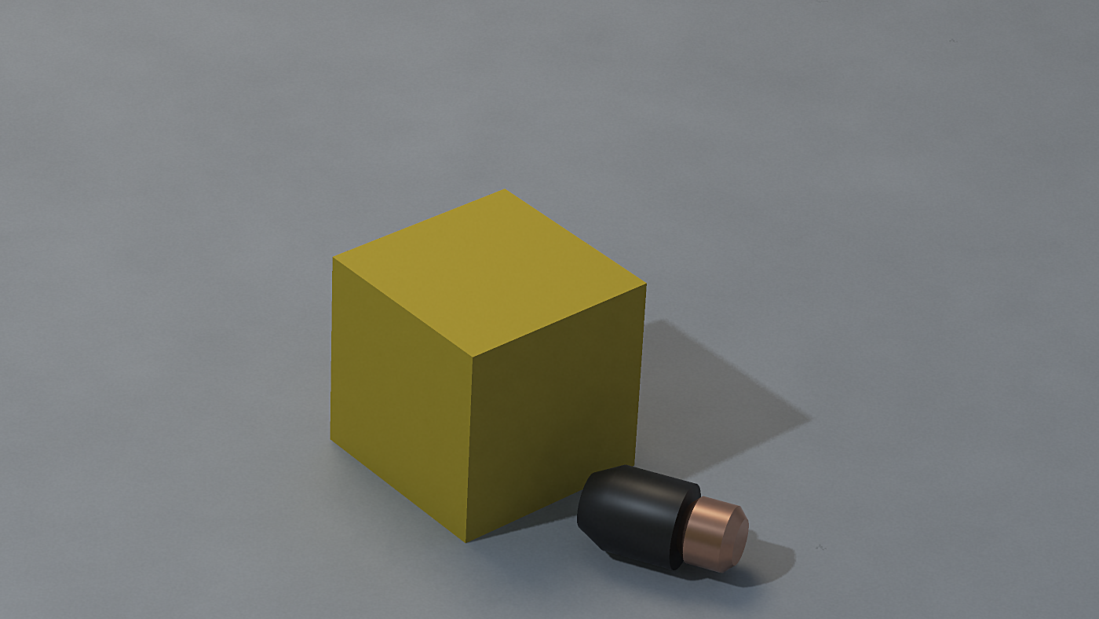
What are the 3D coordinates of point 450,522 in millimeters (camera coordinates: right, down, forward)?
(-24, 51, 896)

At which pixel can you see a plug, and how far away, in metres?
(660, 520), 0.876 metres

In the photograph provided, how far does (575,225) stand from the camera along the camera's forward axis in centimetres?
101.8

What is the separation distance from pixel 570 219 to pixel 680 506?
6.38 inches

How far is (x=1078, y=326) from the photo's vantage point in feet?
3.23

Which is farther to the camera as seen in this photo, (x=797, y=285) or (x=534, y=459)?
(x=797, y=285)

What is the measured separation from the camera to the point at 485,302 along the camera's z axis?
2.902 ft

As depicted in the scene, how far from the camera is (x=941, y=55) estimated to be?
1.11m

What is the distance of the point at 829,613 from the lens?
877 millimetres

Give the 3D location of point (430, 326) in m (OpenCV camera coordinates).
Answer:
(-0.028, 0.004, 0.875)

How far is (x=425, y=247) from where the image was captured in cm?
90.4

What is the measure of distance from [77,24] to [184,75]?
0.143 feet

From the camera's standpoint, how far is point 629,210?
1026 mm

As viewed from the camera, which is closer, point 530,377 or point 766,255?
point 530,377

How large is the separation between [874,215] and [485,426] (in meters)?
0.19

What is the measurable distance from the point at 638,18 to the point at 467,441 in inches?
10.70

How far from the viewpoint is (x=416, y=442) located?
35.29 inches
